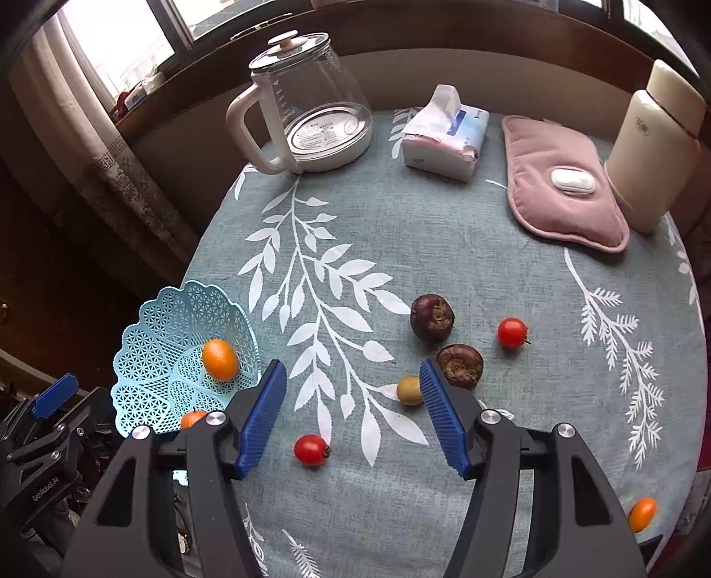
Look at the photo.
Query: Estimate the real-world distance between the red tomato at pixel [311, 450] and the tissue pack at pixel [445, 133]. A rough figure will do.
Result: 37 centimeters.
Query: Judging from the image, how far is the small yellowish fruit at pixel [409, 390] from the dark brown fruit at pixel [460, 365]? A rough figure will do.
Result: 5 centimeters.
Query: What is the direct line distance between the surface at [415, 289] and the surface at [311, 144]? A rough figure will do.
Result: 26 centimeters.
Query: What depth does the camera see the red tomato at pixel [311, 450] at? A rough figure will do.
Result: 20 centimeters.
